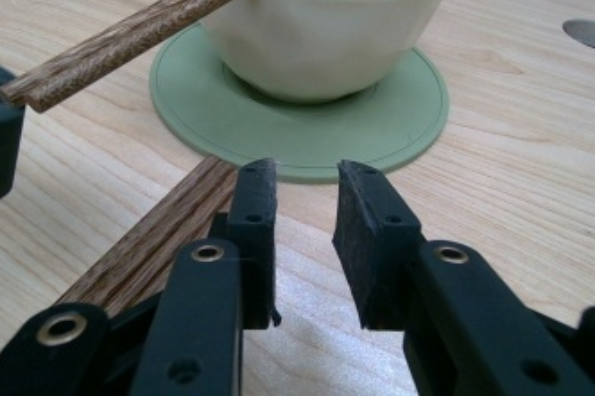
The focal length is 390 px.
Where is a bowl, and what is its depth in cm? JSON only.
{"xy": [310, 36], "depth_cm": 14.7}
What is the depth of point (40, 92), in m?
0.08
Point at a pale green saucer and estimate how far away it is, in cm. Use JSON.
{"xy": [375, 128], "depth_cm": 18.9}
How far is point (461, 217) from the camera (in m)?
0.16
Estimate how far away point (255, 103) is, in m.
0.20
